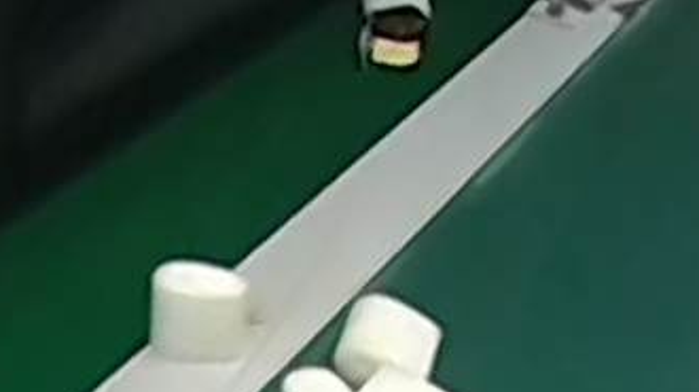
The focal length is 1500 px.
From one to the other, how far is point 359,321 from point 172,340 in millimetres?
75

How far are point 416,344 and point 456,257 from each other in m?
0.42

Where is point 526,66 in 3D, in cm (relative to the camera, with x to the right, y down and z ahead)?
(11.0, -8.0, 93.4)

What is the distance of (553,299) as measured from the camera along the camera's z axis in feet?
3.38

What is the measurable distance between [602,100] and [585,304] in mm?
150

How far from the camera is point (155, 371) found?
0.59 meters

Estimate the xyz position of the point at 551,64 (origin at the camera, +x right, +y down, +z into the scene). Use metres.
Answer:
(0.126, -0.082, 0.937)

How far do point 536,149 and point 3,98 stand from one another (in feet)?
1.79

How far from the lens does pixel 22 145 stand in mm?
1349

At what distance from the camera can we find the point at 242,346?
0.60 meters

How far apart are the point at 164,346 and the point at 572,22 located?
438mm

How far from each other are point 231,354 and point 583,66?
1.402 ft

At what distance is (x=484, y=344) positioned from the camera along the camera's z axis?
3.399ft

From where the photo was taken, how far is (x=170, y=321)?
58.5 centimetres

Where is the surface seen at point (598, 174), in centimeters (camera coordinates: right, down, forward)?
(16.7, -1.4, 101.0)

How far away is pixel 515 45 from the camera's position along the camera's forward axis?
93.2 centimetres

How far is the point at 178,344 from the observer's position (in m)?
0.59

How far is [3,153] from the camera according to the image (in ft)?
4.42
